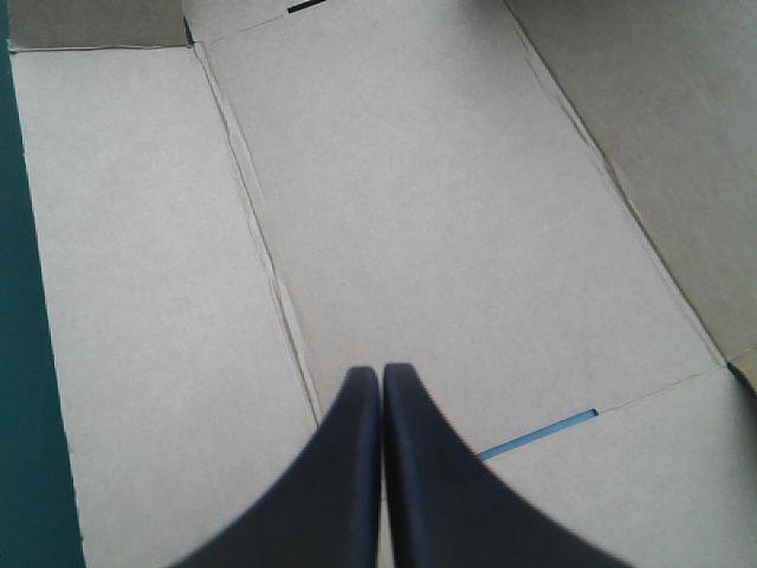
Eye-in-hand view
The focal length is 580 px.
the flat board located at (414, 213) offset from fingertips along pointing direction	19.2 centimeters
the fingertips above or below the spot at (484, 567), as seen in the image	above
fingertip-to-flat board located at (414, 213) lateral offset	2.2 centimeters to the right
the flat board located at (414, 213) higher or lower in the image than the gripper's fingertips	higher
